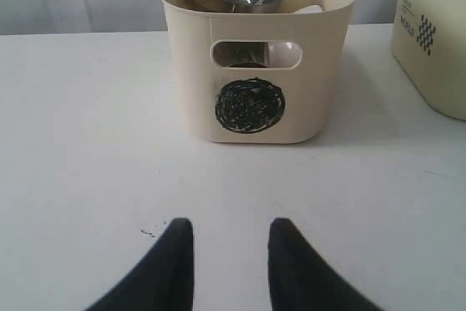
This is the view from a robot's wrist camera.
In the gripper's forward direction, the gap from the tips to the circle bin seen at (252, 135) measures 0.278 m.
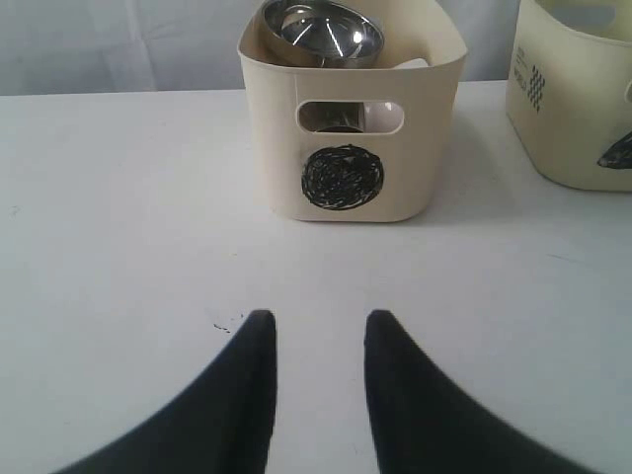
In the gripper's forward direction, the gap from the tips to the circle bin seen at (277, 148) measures 0.263 m.
